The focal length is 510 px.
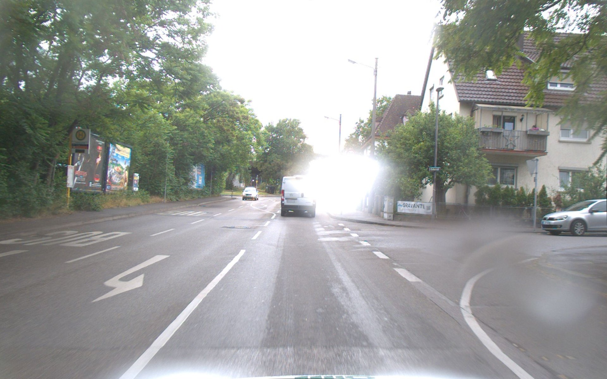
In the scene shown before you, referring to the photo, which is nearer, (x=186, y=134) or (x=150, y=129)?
(x=150, y=129)

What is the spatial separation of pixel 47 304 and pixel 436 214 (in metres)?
20.4

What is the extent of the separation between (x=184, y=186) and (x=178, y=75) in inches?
963

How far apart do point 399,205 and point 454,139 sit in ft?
14.2

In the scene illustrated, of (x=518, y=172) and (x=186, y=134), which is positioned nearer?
(x=518, y=172)

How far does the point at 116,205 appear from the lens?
27.0 meters

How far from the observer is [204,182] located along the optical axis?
175 ft

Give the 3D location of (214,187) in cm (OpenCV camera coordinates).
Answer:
(-1027, 12, 5597)

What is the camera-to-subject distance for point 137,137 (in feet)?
97.1

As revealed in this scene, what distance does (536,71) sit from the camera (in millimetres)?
15914

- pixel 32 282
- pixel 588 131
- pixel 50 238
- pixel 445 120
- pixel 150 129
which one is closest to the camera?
pixel 32 282

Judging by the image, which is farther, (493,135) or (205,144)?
(205,144)

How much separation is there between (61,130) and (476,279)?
16803 millimetres

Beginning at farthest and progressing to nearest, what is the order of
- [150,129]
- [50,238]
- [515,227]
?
1. [150,129]
2. [515,227]
3. [50,238]

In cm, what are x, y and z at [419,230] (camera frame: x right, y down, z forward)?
(495, 187, 2271)

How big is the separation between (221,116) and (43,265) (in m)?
43.4

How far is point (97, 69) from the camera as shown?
2178cm

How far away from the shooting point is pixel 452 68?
11.1 m

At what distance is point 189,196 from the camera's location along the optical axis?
4361 cm

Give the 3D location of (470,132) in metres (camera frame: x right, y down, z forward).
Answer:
(8.08, -2.56, 25.53)

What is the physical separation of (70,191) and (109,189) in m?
5.62

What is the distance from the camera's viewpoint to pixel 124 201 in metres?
28.0

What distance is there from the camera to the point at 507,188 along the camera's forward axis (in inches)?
964
